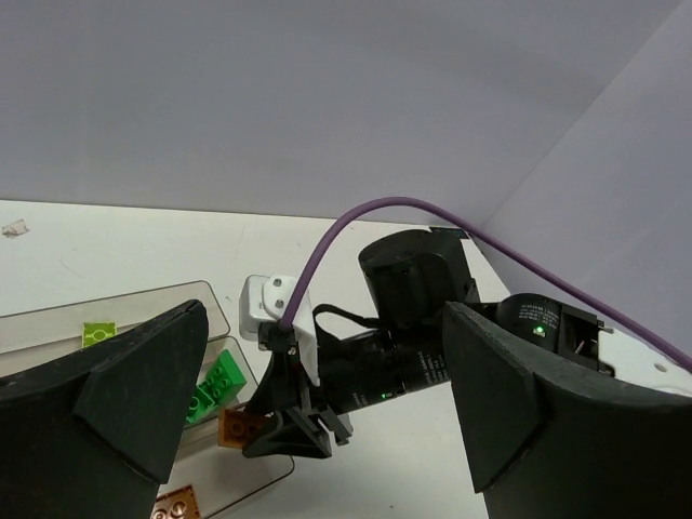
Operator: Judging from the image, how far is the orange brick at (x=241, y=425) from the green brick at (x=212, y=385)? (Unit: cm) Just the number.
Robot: 10.9
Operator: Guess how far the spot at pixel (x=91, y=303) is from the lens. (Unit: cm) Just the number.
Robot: 47.8
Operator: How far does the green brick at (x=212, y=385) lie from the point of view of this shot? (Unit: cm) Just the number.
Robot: 45.7
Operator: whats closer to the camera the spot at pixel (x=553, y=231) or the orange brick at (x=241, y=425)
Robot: orange brick at (x=241, y=425)
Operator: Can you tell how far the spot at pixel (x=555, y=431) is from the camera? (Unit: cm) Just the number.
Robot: 7.1
